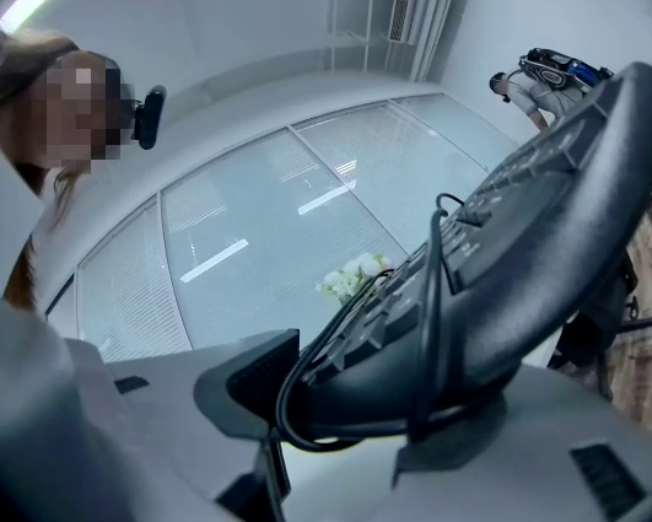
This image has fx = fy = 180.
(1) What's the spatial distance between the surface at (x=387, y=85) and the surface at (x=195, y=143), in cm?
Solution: 133.3 cm
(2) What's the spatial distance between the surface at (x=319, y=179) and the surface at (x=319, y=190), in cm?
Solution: 6.0 cm
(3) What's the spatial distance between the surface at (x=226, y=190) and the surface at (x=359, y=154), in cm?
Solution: 65.5 cm
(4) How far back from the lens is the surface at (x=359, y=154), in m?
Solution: Somewhere near 0.810 m.
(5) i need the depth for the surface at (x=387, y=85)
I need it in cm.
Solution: 93.1 cm.
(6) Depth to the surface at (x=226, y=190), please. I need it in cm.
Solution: The camera is 76.4 cm from the surface at (x=226, y=190).
